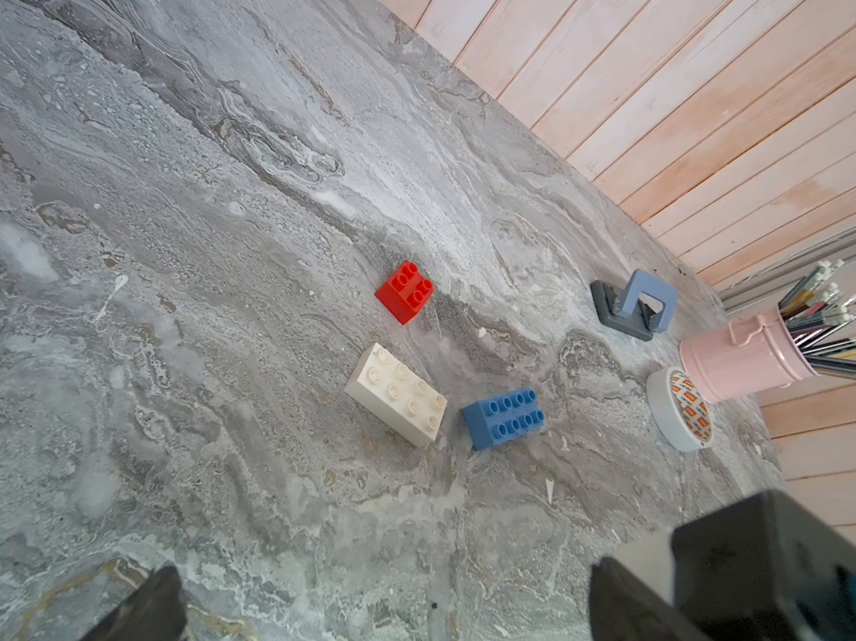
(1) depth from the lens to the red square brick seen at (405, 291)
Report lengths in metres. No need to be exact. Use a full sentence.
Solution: Along the camera's viewing axis, the red square brick seen at (405, 291) is 0.30 meters out.
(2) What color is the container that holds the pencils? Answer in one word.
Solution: Pink
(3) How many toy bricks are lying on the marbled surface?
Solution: Three bricks
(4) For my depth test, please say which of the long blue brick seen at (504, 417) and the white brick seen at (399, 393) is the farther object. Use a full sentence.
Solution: Of the long blue brick seen at (504, 417) and the white brick seen at (399, 393), the one sitting further away is the long blue brick.
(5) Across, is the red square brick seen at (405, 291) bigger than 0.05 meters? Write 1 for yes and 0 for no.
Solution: 0
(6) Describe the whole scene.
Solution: A few toy bricks in red, white and blue lie on a grey marbled surface. Near the pale wooden plank wall are a blue and grey hole punch, a round white container and a pink pot full of pencils. Dark parts of a gripper show blurrily along the bottom edge.
